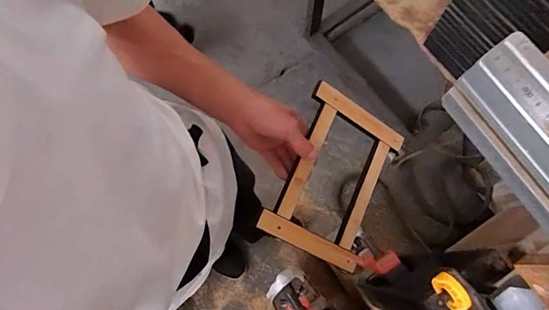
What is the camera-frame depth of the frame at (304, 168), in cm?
60.9
